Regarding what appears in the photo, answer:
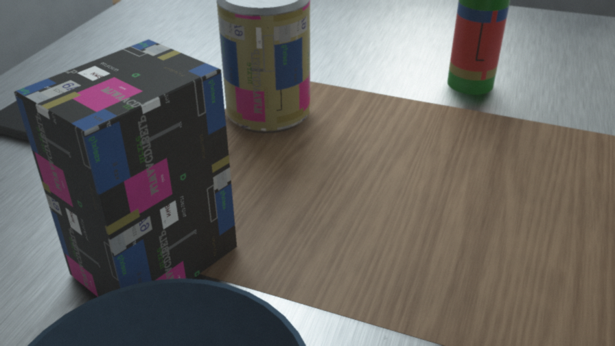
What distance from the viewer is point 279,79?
50.0 cm

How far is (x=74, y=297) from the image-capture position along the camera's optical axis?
37.9 cm

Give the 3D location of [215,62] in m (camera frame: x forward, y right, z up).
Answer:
(0.645, -0.094, 0.114)

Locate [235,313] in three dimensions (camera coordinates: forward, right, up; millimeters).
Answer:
(327, -38, -73)

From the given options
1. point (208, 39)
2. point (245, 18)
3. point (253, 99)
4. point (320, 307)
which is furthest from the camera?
point (208, 39)

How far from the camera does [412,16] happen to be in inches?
29.41

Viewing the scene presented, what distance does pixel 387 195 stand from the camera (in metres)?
0.460

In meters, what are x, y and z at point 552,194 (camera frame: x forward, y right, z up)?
(0.461, 0.181, -0.016)

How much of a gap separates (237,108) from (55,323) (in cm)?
25.8

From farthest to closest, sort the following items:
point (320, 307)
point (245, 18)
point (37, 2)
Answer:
point (37, 2) → point (245, 18) → point (320, 307)

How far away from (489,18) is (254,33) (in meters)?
0.211

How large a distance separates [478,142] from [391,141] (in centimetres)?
7.2

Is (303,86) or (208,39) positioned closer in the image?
(303,86)

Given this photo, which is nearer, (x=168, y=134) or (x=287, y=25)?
(x=168, y=134)

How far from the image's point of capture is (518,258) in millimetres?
406

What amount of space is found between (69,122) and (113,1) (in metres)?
1.986

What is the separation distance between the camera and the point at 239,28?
477mm

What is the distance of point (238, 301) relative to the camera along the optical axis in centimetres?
32.5

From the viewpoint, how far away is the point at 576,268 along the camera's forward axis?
399 mm

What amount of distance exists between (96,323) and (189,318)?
0.047 metres

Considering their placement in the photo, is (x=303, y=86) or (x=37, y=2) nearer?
(x=303, y=86)

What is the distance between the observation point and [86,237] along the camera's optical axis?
34.5cm

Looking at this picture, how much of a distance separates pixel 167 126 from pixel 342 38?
0.405 meters
